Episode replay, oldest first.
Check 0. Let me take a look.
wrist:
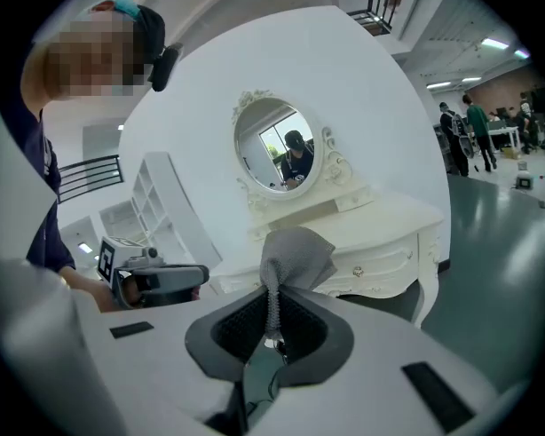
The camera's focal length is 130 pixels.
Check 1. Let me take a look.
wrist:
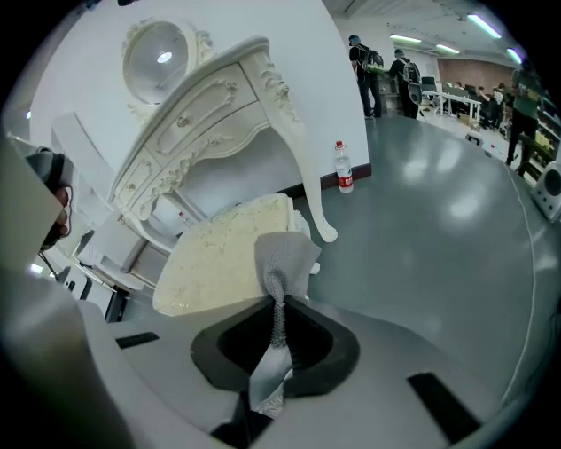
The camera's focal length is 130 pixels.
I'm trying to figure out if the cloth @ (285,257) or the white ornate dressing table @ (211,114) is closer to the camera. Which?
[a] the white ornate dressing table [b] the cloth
b
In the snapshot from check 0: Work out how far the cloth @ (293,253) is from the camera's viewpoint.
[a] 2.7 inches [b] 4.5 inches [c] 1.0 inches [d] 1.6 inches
b
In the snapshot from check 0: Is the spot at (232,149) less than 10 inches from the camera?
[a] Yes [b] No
b
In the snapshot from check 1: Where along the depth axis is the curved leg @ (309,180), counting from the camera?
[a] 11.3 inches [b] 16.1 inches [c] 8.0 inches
b
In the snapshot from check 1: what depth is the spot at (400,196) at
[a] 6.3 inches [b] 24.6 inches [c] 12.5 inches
b
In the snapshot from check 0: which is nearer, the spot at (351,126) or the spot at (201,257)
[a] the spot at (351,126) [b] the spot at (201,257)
a
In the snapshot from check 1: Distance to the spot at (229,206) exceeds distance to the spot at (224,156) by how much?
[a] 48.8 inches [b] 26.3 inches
b
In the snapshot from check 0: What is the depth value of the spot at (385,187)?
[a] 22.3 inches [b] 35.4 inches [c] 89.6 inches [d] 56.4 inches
a
